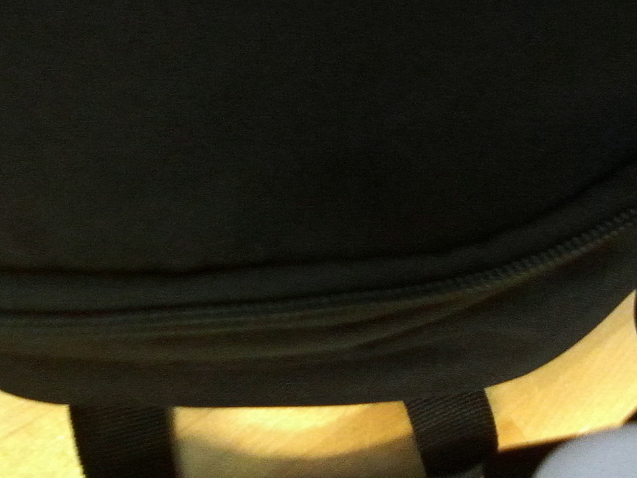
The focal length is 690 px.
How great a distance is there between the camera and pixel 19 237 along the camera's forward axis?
14.4cm

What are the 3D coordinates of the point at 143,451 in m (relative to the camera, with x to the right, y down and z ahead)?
(-0.052, 0.064, 0.222)

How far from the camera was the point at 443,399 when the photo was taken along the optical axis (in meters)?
0.218

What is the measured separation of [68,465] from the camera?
0.741 ft

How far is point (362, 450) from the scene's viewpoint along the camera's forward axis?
22.2 centimetres

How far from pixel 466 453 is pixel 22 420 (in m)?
0.137

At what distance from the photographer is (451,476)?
20.9cm

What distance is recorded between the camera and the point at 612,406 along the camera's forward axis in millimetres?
221

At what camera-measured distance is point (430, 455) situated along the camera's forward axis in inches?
8.51

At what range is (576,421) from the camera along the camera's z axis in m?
0.221

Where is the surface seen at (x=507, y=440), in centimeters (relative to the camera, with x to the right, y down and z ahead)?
(6.2, 6.6, 22.2)

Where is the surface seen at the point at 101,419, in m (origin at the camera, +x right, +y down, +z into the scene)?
(-0.064, 0.054, 0.222)

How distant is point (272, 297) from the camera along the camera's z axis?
0.137 metres

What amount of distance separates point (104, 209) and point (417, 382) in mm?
102
